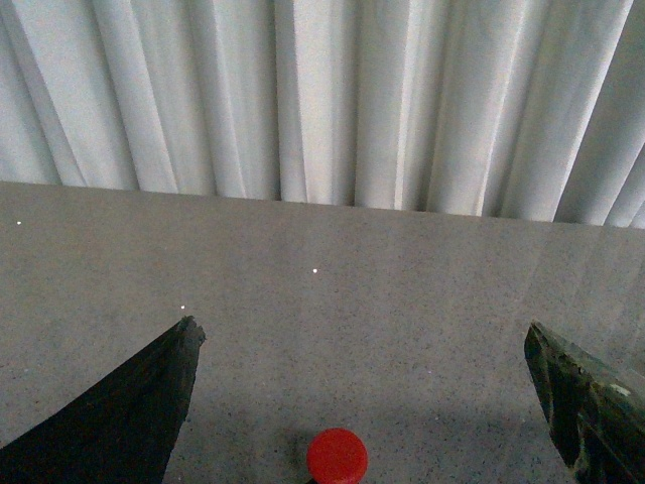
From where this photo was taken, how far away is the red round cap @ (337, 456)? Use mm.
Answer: 244 millimeters
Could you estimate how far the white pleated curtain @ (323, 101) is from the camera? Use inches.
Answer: 24.4 inches
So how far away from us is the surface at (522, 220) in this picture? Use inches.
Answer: 27.0 inches
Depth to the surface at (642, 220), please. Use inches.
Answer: 26.3 inches
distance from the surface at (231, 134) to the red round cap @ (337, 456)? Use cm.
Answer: 54.4 centimeters
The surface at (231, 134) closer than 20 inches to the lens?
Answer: nope
